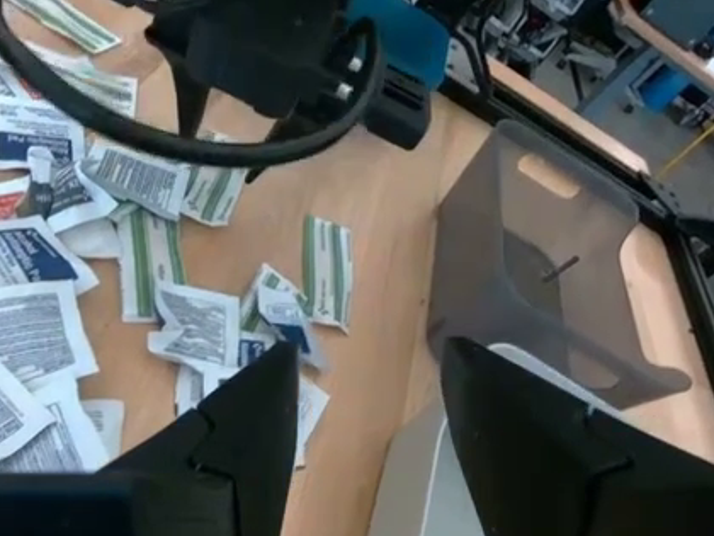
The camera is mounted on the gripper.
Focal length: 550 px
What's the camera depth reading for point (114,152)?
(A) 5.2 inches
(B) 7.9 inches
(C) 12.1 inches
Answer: C
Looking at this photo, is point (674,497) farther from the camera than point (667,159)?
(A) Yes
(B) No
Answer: B
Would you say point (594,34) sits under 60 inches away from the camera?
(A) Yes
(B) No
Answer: B
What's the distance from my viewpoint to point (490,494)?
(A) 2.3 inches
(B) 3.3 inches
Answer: B
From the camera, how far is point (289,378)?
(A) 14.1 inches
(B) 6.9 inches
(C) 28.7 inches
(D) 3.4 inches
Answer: D
